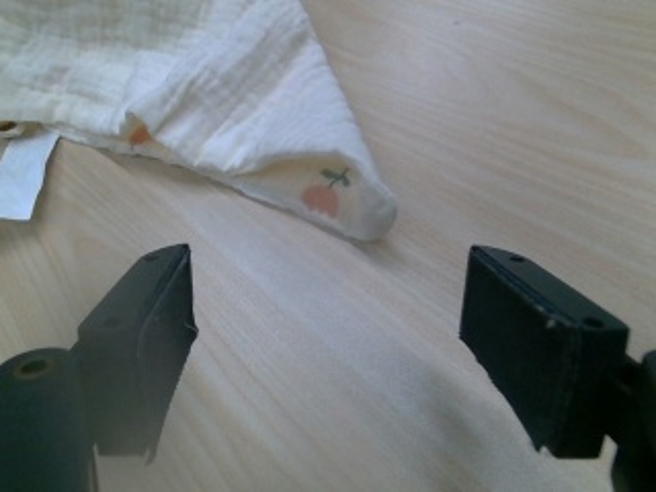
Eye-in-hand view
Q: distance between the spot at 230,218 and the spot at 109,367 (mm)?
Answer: About 117 millimeters, straight-line.
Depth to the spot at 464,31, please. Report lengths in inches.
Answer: 9.0 inches from the camera.
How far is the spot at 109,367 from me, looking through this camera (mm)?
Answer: Estimated at 62 millimeters.
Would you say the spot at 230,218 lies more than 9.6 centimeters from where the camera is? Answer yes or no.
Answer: Yes
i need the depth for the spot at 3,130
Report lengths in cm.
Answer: I'd say 22.4 centimeters.
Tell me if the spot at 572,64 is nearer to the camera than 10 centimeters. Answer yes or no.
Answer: No
